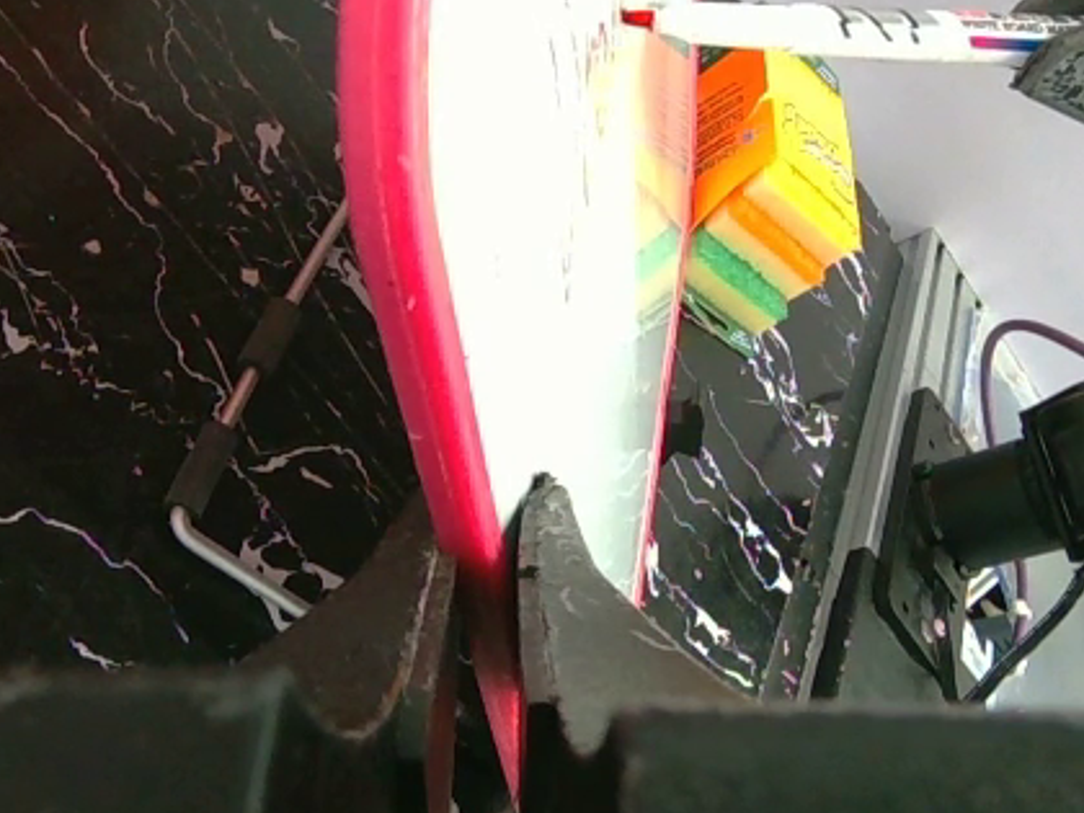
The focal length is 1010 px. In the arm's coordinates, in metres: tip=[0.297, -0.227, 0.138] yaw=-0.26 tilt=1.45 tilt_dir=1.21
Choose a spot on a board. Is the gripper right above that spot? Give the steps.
Board: pixel (517, 125)
Spot straight below the gripper: (481, 511)
Error right in the picture ≈ -0.033 m (measured parallel to the ground, though from here the point appears right of the landing spot)
Error up in the picture ≈ 0.025 m
Picture right, in the arm's axes = (cos(yaw), sin(yaw)) = (cos(-0.26), sin(-0.26)) = (0.966, -0.257)
Picture up, in the arm's axes = (-sin(yaw), cos(yaw)) = (0.257, 0.966)
Move = error right × picture right + error up × picture up = -0.033 × (0.966, -0.257) + 0.025 × (0.257, 0.966) = (-0.025, 0.033) m
Target = tip + move = (0.297, -0.227) + (-0.025, 0.033) = (0.272, -0.194) m
Distance to move = √((-0.025)² + 0.033²) = 0.041 m
Lined up (within 0.02 m)? 0.041 ≥ 0.02, so no
